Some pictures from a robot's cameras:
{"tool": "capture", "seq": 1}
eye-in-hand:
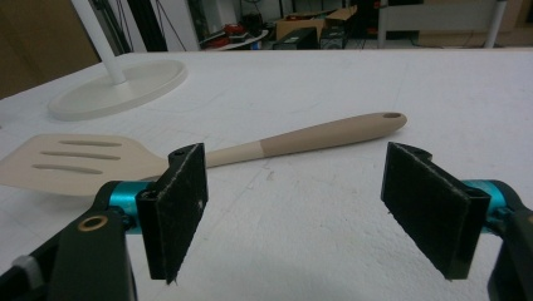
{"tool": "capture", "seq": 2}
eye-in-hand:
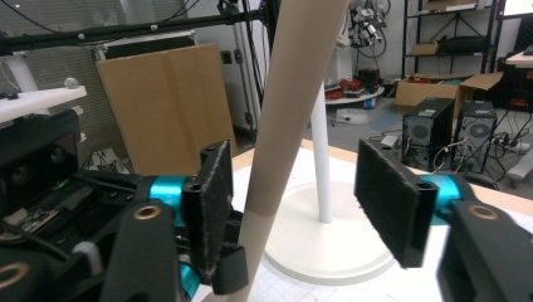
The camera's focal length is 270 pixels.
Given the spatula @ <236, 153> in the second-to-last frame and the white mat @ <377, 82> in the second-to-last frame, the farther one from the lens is the white mat.
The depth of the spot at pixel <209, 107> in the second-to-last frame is 324 millimeters.
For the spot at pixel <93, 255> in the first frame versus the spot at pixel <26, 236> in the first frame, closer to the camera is the spot at pixel <93, 255> in the first frame.
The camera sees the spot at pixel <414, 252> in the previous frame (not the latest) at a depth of 136 millimeters.
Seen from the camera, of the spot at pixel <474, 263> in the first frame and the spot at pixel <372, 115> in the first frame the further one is the spot at pixel <372, 115> in the first frame.
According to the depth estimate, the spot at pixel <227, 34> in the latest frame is 2110 millimeters from the camera.
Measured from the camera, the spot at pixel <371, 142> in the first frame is 217 millimeters away.
